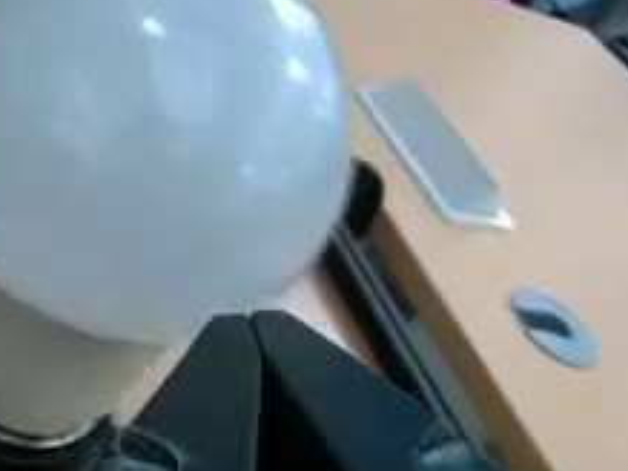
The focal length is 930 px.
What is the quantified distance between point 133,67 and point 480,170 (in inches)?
29.08

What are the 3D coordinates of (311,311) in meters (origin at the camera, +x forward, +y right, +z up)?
(0.609, -0.004, -0.048)

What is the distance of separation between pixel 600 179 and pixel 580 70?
332mm

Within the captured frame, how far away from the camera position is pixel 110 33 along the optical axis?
101 millimetres

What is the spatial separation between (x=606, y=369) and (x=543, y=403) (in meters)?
0.10

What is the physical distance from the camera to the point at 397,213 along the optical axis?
0.75 m

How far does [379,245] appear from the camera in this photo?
0.73 meters

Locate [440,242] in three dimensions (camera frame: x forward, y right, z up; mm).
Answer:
(750, 95, -4)

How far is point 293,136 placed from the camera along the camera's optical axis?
109 mm

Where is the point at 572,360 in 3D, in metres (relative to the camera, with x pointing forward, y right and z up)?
(0.719, 0.185, -0.090)

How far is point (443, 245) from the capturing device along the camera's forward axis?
0.75 m

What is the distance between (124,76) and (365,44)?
91.2 centimetres

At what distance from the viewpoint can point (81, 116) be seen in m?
0.10

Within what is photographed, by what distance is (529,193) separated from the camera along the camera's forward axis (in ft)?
2.99

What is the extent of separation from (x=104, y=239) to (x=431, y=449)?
1.81 inches

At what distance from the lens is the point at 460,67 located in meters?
1.08

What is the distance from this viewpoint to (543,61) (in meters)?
1.26

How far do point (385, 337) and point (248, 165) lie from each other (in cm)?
51.2
